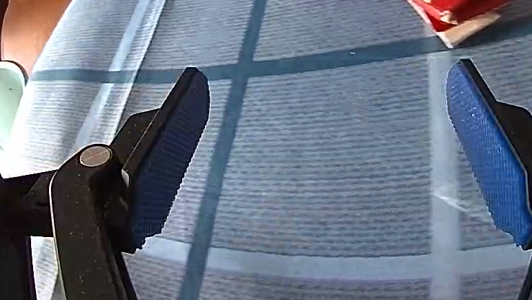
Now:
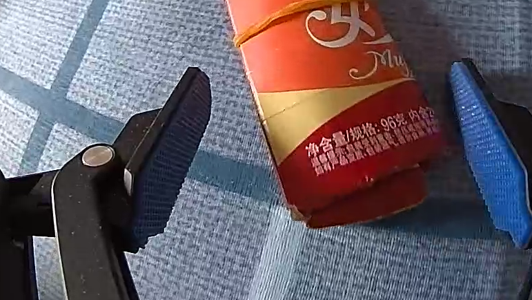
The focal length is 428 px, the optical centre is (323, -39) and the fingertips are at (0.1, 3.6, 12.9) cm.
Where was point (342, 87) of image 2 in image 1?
out of view
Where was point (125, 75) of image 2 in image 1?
[299, 31]
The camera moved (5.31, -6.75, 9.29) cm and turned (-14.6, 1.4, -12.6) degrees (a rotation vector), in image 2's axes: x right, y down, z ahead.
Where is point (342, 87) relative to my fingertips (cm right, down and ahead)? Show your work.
In image 1: out of view, so can't triangulate
Depth by eye ≈ 10.4 cm
Right of the camera = (x − centre x) × depth ÷ focal length = (342 − 323) × 10.4 ÷ 428 = 0.5 cm
Down from the camera = (y − centre y) × depth ÷ focal length = (87 − (-39)) × 10.4 ÷ 428 = 3.1 cm
Offset = (right, down, depth) − fingertips = (0.5, 3.1, 10.4) − (0.1, 3.6, 12.9) = (0.4, -0.5, -2.5) cm
Between the fingers? maybe
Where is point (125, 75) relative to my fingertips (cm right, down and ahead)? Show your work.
In image 1: (299, 31)
Lens distortion: too large to triangulate
Depth by eye ≈ 14.2 cm
Right of the camera ≈ -7.3 cm
Down from the camera ≈ 4.2 cm
Offset = (right, down, depth) − fingertips = (-7.3, 4.2, 14.2) − (0.1, 3.6, 12.9) = (-7.4, 0.6, 1.3) cm
Between the fingers? no
